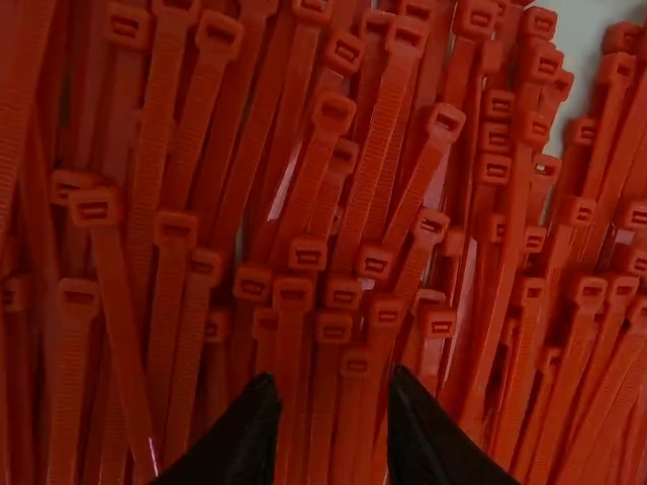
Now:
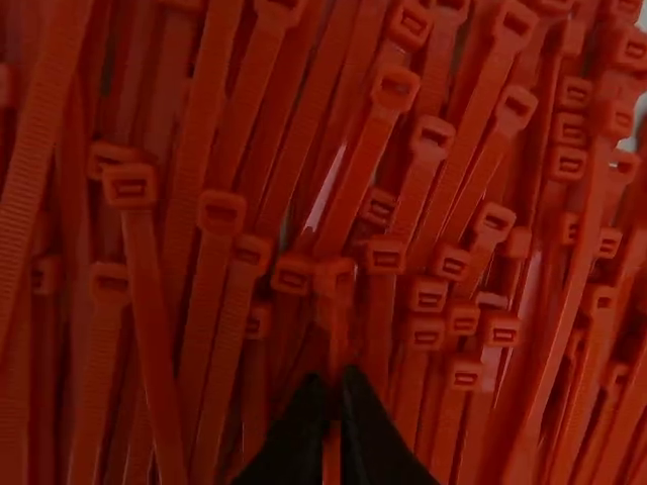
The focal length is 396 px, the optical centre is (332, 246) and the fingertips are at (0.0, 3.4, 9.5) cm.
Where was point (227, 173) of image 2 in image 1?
[181, 192]
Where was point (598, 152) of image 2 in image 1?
[519, 158]
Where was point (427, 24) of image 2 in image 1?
[359, 52]
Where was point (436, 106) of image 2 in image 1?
[372, 126]
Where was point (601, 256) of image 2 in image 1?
[528, 251]
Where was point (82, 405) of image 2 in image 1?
[57, 407]
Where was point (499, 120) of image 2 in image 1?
[431, 135]
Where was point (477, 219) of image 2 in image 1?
[415, 224]
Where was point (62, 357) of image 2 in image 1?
[36, 365]
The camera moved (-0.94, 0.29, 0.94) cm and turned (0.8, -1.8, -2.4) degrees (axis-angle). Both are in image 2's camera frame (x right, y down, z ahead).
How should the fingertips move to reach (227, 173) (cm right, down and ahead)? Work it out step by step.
Same point in image 1: (181, 192)
Lens distortion: small
With the camera's turn undone = (181, 192) rotated by (-0.8, 1.8, 2.4) degrees = (198, 192)
Parallax in x = 198 − 227 = -29 px
Pixels from centre = 198 − 332 = -134 px
Depth = (focal length × move right − pixels from centre × move ahead) / parallax = (396 × (-0.94) − (-134) × 0.94) / (-29) = (-372.24 − (-125.96)) / (-29) = -246.28 / (-29) = 8.5 cm
Right of the camera = (x − centre x) × depth / focal length = (227 − 332) × 8.5 / 396 = -2.3 cm
Down from the camera = (y − centre y) × depth / focal length = (173 − 246) × 8.5 / 396 = -1.6 cm
From the fingertips = (right, down, depth) − fingertips = (-2.3, -1.6, 8.5) − (0.0, 3.4, 9.5) = (-2.3, -5.0, -1.0) cm
Would closing now pinch that exact spot? no
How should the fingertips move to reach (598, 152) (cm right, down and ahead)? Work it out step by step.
Same point in image 1: (519, 158)
Lens distortion: small
With the camera's turn undone = (519, 158) rotated by (-0.8, 1.8, 2.4) degrees = (537, 171)
Parallax in x = 537 − 598 = -61 px
Pixels from centre = 537 − 332 = 205 px
Depth = (focal length × move right − pixels from centre × move ahead) / parallax = (396 × (-0.94) − 205 × 0.94) / (-61) = (-372.24 − 192.7) / (-61) = -564.94 / (-61) = 9.3 cm
Right of the camera = (x − centre x) × depth / focal length = (598 − 332) × 9.3 / 396 = 6.2 cm
Down from the camera = (y − centre y) × depth / focal length = (152 − 246) × 9.3 / 396 = -2.2 cm
From the fingertips = (right, down, depth) − fingertips = (6.2, -2.2, 9.3) − (0.0, 3.4, 9.5) = (6.2, -5.6, -0.2) cm
Would closing now pinch that exact spot? no
